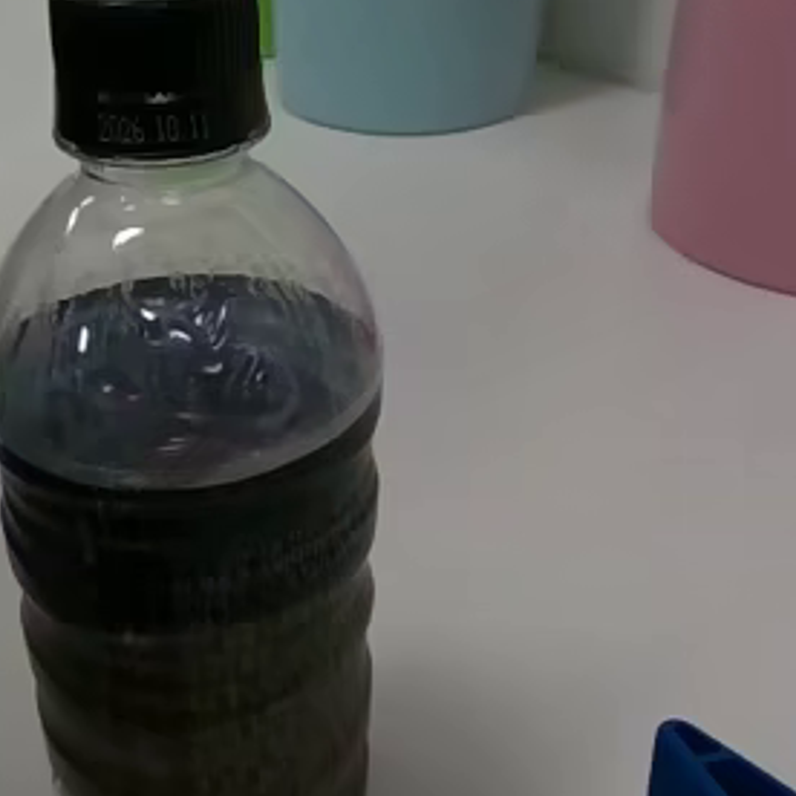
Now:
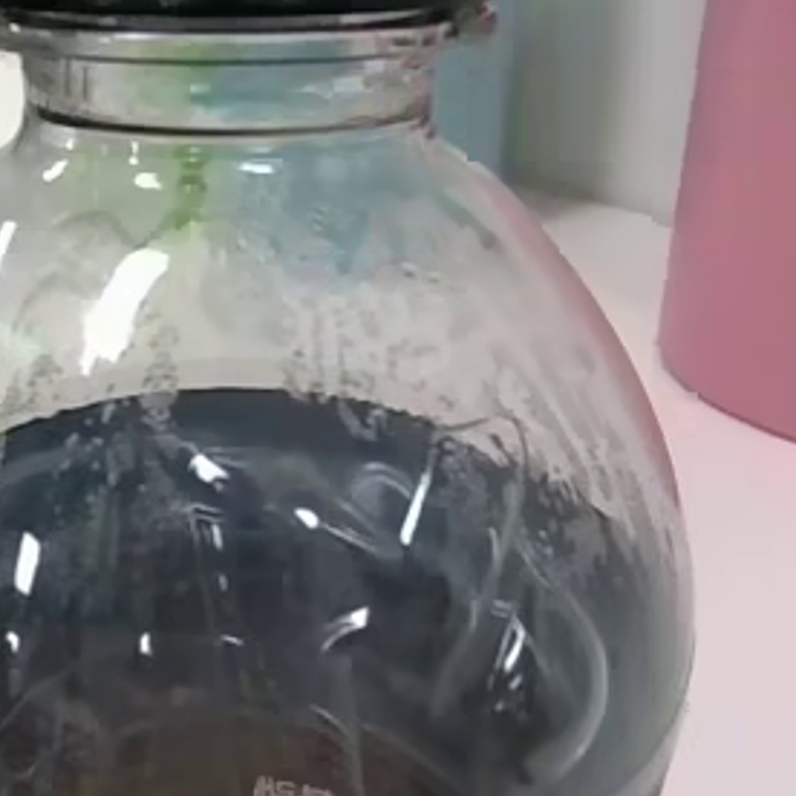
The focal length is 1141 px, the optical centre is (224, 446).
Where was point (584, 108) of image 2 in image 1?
out of view
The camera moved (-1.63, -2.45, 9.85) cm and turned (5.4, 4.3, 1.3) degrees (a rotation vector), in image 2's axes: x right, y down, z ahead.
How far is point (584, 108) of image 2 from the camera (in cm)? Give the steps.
Same point in image 1: out of view, so can't triangulate
Depth by eye ~ 58.6 cm
